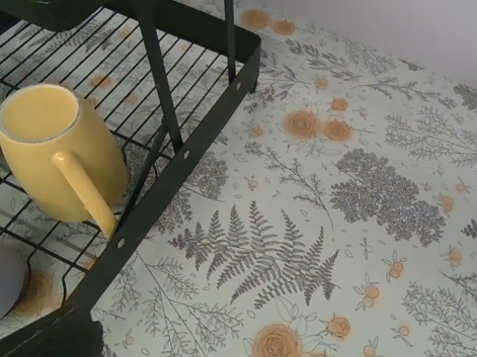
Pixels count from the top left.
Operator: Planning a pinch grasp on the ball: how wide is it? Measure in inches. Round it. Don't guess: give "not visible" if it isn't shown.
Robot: not visible
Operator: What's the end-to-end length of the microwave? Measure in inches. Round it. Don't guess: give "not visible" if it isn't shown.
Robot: not visible
